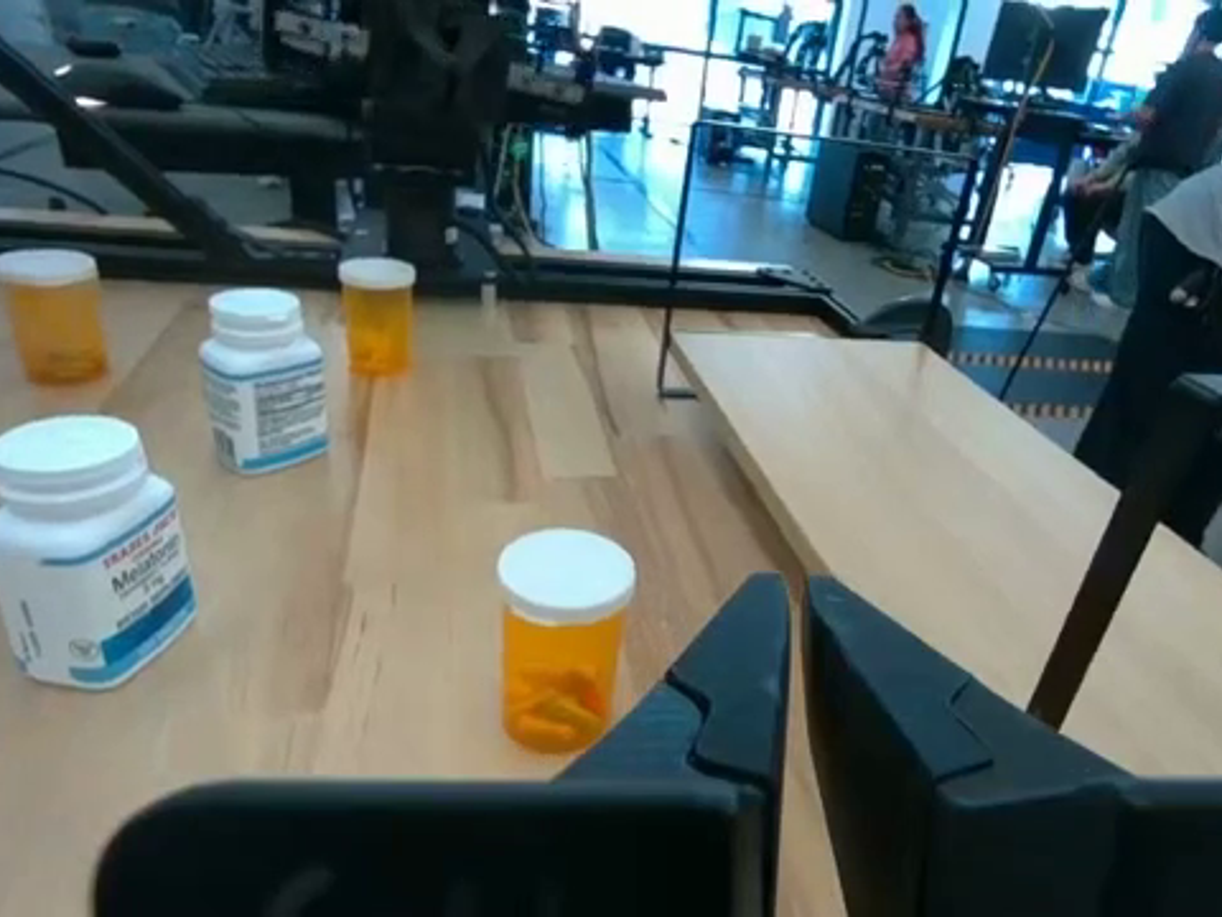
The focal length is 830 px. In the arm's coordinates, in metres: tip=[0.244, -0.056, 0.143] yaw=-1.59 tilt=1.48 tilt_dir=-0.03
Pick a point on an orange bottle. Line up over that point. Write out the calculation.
Orange bottle: pixel (561, 635)
Spot straight below the gripper: below the picture
Gap right in the picture ≈ -0.048 m
Gap up in the picture ≈ 0.122 m
Picture right, in the arm's axes = (cos(yaw), sin(yaw)) = (cos(-1.59), sin(-1.59)) = (-0.019, -1.000)
Picture up, in the arm's axes = (-sin(yaw), cos(yaw)) = (1.000, -0.019)
Move = gap right × picture right + gap up × picture up = -0.048 × (-0.019, -1.000) + 0.122 × (1.000, -0.019) = (0.123, 0.046) m
New position = tip + move = (0.244, -0.056) + (0.123, 0.046) = (0.367, -0.010) m
Distance to move = √(0.123² + 0.046²) = 0.131 m
Lined up already (within 0.02 m)? 0.131 ≥ 0.02, so no
